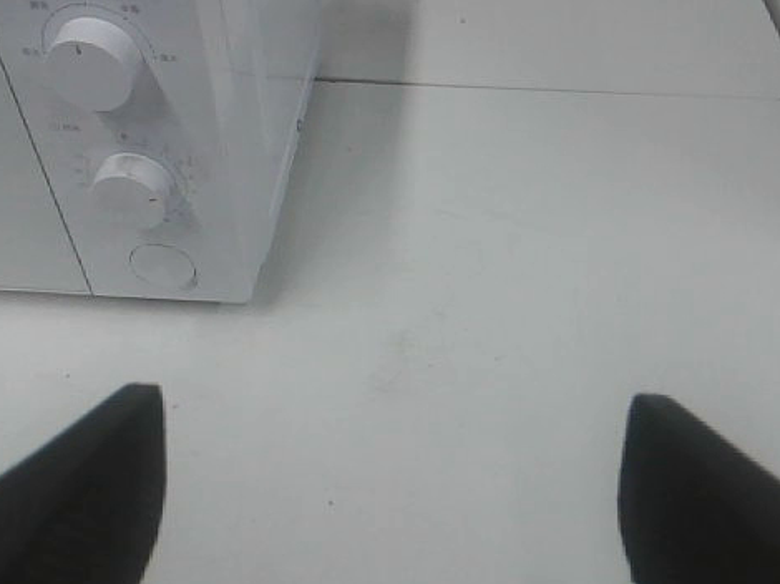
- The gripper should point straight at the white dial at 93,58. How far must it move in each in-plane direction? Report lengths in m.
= left 0.122, up 0.016
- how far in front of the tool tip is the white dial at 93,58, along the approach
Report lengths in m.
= 0.249
